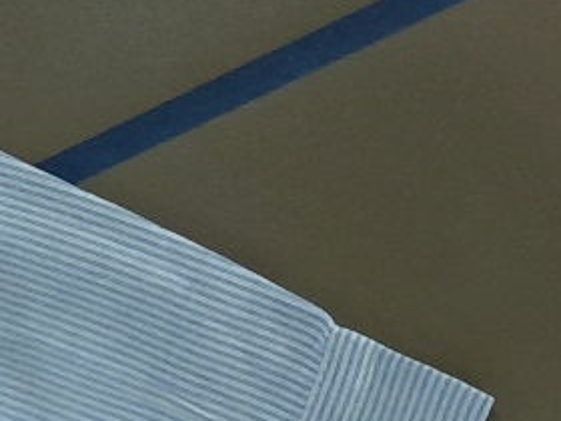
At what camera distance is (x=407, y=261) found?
248mm

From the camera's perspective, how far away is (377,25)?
25.4 centimetres

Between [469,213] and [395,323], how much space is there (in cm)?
3.5

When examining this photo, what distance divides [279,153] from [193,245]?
0.04 metres

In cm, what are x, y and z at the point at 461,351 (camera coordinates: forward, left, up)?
(24.5, -4.8, -3.7)

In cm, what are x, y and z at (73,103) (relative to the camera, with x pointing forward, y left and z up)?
(25.9, 5.8, 3.0)

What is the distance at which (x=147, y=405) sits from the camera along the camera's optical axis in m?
0.24

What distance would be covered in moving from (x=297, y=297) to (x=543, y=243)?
0.07 meters

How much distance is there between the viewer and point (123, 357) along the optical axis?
246 millimetres

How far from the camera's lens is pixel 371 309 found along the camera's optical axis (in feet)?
0.81

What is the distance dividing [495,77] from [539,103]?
13 mm

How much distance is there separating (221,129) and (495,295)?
0.09 m

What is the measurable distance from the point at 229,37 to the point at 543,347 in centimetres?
11.8

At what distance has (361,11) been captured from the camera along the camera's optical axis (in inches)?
10.01

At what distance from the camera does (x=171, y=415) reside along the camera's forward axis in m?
0.24

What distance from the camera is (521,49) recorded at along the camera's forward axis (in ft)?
0.82

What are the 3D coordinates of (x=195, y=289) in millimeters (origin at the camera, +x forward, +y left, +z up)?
(244, 23, -21)

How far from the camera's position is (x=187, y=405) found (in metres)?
0.24
